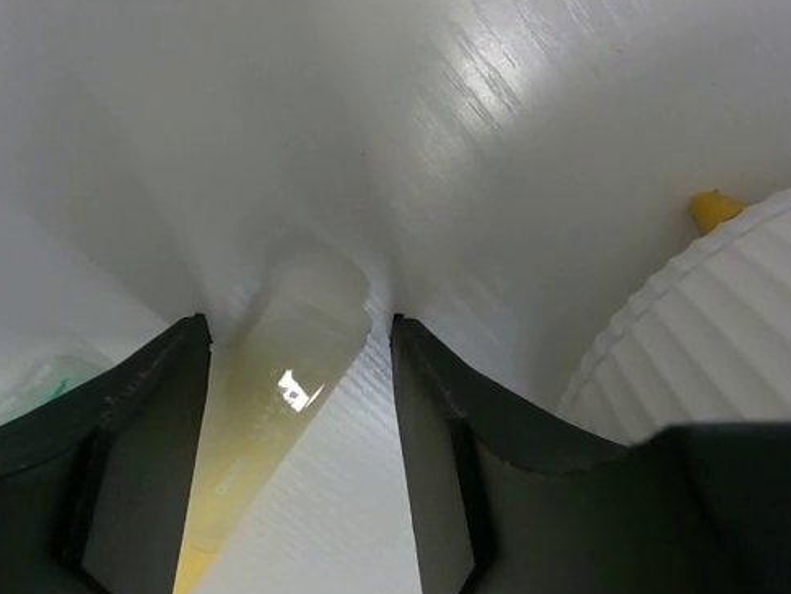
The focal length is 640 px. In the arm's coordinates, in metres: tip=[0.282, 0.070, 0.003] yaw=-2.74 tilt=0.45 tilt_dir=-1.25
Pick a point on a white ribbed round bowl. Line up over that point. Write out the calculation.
White ribbed round bowl: at (728, 349)
Where the gripper would land: (297, 331)
Error right in the image ≈ 0.068 m
Error up in the image ≈ 0.023 m (measured parallel to the ground, though from here the point appears below the landing spot)
Image right, in the arm's axes = (cos(yaw), sin(yaw)) = (cos(-2.74), sin(-2.74)) = (-0.920, -0.391)
Image up, in the arm's axes = (-sin(yaw), cos(yaw)) = (0.391, -0.920)
Move = error right * image right + error up * image up = 0.068 * (-0.920, -0.391) + 0.023 * (0.391, -0.920) = (-0.054, -0.048) m
New position = tip + move = (0.282, 0.070) + (-0.054, -0.048) = (0.228, 0.022) m
Distance to move = sqrt((-0.054)^2 + (-0.048)^2) = 0.072 m
Lined up to begin with (within 0.02 m)? 0.072 >= 0.02, so no
